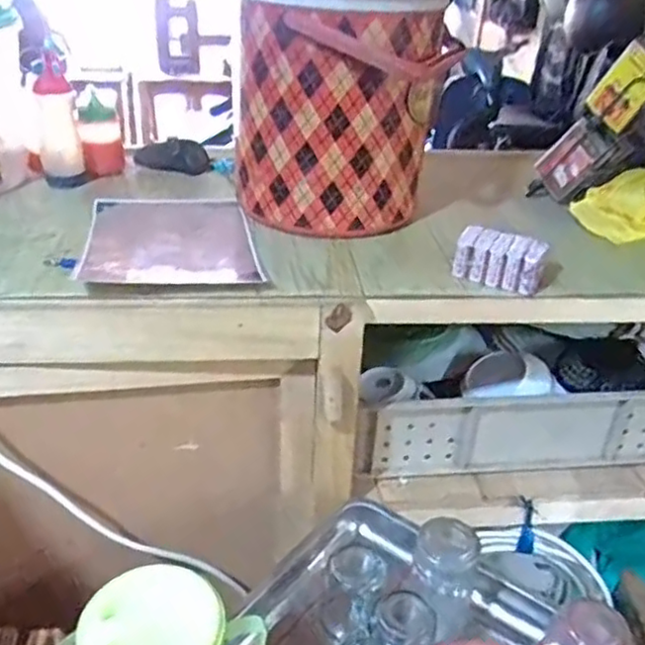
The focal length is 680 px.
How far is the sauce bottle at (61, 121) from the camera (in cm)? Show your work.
Edge pixels: (43, 54), (71, 188)
True span ≈ 20.6 cm
Span in the image = √((71 - 43)² + (188 - 54)²) = 137 px
Distance = focal length · true span / span in the image = 680 · 20.6 / 137 = 102.2 cm
